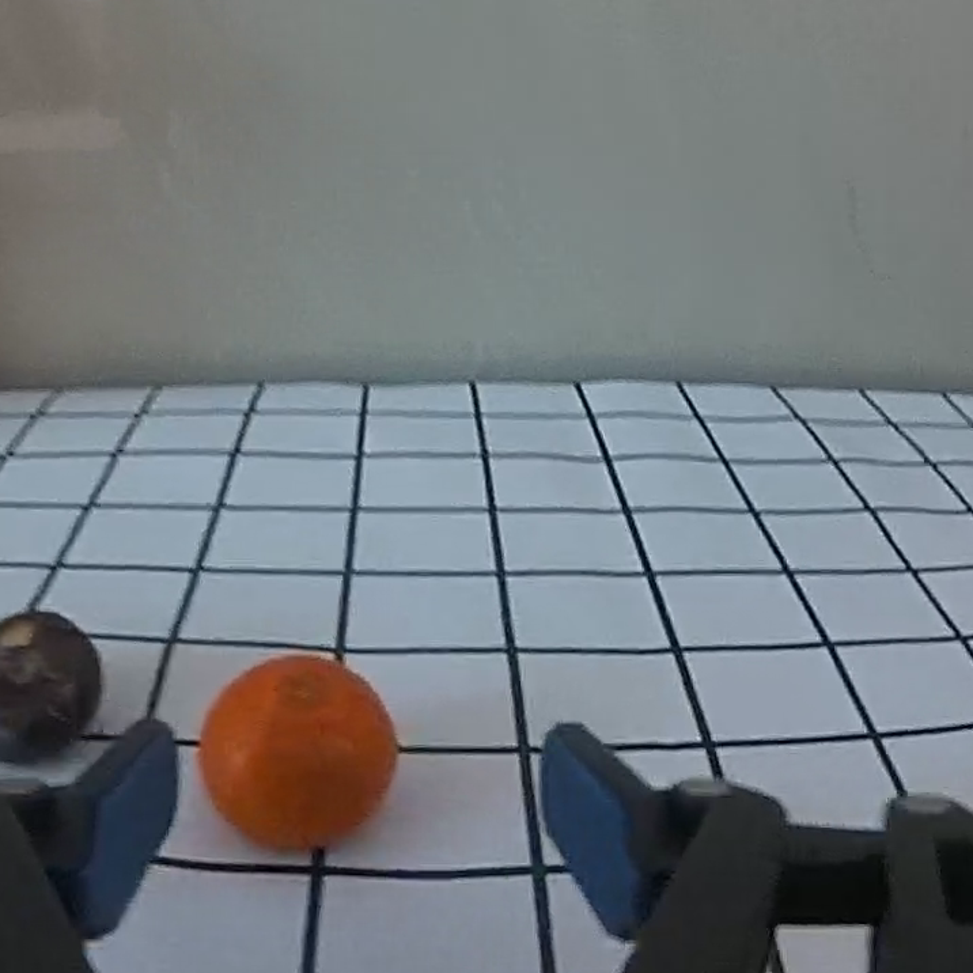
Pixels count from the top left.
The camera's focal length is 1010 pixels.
Input: Measured horizontally, which side edge of the photo is a longer distance from the orange seen at x=299, y=748: left or right?
Output: right
Input: If a tool sweeps the dark round fruit seen at x=27, y=693 leftward in the camera image, does the dark round fruit seen at x=27, y=693 get closer to the orange seen at x=299, y=748?
Output: no
